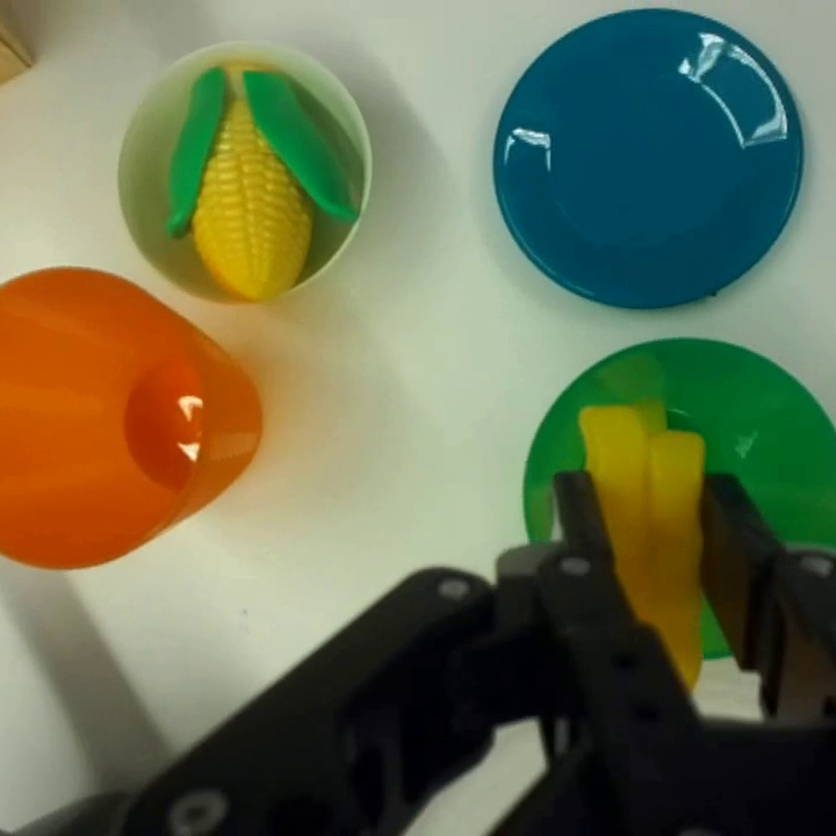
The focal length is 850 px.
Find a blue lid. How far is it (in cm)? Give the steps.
Pixel: (649, 163)
Endpoints: (539, 268), (757, 50)
Apparent size = √((757 - 539)² + (268 - 50)²) = 308 px
True size ≈ 9.7 cm
Distance from the camera = focal length × true size / apparent size = 850 × 9.7 / 308 = 26.8 cm
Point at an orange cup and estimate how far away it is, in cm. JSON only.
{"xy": [51, 396], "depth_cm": 25.8}
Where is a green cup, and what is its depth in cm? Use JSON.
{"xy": [783, 430], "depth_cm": 20.3}
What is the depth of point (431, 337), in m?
0.29
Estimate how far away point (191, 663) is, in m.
0.29
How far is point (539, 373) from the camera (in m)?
0.28
